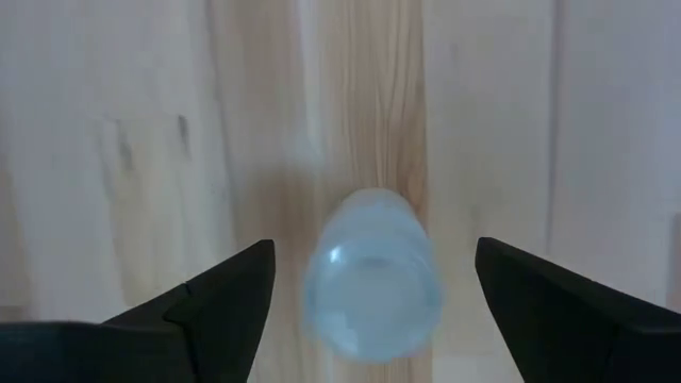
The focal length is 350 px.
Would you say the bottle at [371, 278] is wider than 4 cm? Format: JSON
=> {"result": false}
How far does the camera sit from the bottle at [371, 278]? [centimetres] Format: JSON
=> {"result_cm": 7.3}
